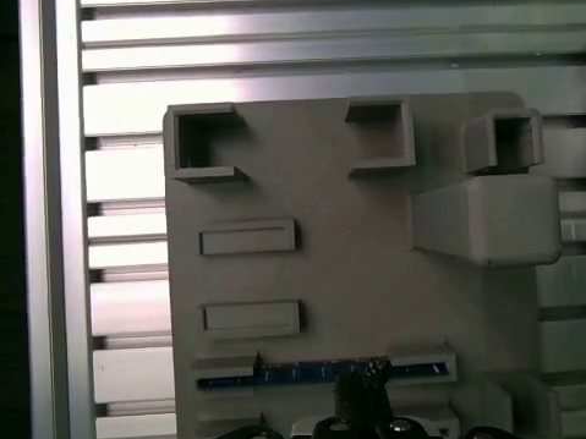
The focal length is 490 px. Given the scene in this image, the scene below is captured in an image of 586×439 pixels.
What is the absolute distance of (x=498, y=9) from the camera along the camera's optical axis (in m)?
0.289

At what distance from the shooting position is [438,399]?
28.2 cm

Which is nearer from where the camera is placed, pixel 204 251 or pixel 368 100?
pixel 368 100

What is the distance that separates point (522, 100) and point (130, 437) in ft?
1.023

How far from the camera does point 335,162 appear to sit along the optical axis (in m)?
0.286

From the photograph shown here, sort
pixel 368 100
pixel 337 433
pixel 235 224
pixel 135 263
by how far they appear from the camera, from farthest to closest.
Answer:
1. pixel 135 263
2. pixel 235 224
3. pixel 368 100
4. pixel 337 433

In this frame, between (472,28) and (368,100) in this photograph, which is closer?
(368,100)

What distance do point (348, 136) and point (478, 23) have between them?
0.364 ft

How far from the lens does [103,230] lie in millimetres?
299

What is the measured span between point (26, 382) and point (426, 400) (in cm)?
110.1

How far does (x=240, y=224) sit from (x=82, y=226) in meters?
0.098

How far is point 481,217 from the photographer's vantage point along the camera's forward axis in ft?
0.482

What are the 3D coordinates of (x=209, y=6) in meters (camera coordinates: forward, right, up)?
(0.297, -0.051, 0.131)

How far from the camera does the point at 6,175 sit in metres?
1.116

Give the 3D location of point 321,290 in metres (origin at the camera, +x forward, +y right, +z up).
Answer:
(0.286, 0.017, -0.041)

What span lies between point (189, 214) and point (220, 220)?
0.062 feet

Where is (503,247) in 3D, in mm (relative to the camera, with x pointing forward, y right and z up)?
(145, 65, -9)

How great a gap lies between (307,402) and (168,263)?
11.5 cm

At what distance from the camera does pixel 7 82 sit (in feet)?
3.622

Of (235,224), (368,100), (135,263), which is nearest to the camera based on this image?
(368,100)

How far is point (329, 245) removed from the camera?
28.6cm

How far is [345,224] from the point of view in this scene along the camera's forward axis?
286 mm

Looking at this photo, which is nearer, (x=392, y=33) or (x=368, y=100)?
(x=368, y=100)
